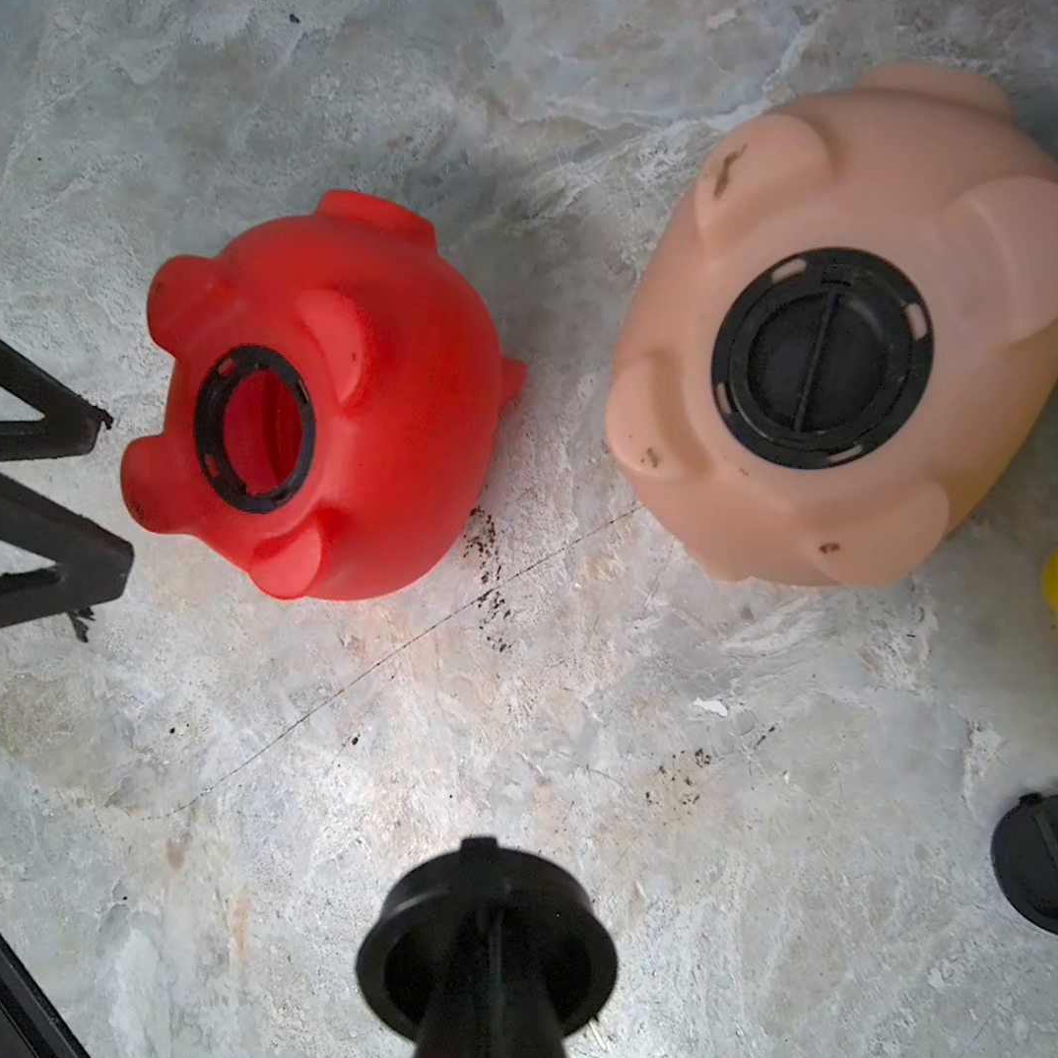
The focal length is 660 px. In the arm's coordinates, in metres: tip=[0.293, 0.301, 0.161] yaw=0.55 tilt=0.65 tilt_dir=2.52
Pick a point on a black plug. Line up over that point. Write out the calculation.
Black plug: at (415, 899)
Where the gripper would land: (599, 786)
Offset right in the picture ≈ -0.006 m
Offset up in the picture ≈ 0.009 m, after correcting for the viewing angle (in raw pixels, the point is below the landing spot)
Picture right, in the arm's axes = (cos(yaw), sin(yaw)) = (cos(0.55), sin(0.55)) = (0.853, 0.523)
Picture up, in the arm's axes = (-sin(yaw), cos(yaw)) = (-0.523, 0.853)
Move = offset right * picture right + offset up * picture up = -0.006 * (0.853, 0.523) + 0.009 * (-0.523, 0.853) = (-0.010, 0.005) m
Goal = tip + move = (0.293, 0.301) + (-0.010, 0.005) = (0.283, 0.306) m
Length of the move = sqrt((-0.010)^2 + 0.005^2) = 0.011 m
Already lined up (within 0.02 m)? 0.011 < 0.02, so yes
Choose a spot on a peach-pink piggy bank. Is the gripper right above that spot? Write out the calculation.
Peach-pink piggy bank: at (843, 386)
Where the gripper would land: (599, 786)
Offset right in the picture ≈ 0.065 m
Offset up in the picture ≈ 0.097 m
Picture right, in the arm's axes = (cos(yaw), sin(yaw)) = (cos(0.55), sin(0.55)) = (0.853, 0.523)
Picture up, in the arm's axes = (-sin(yaw), cos(yaw)) = (-0.523, 0.853)
Move = offset right * picture right + offset up * picture up = 0.065 * (0.853, 0.523) + 0.097 * (-0.523, 0.853) = (0.005, 0.117) m
Goal = tip + move = (0.293, 0.301) + (0.005, 0.117) = (0.298, 0.418) m
Length of the move = sqrt(0.005^2 + 0.117^2) = 0.117 m
Lined up (within 0.02 m)? 0.117 >= 0.02, so no
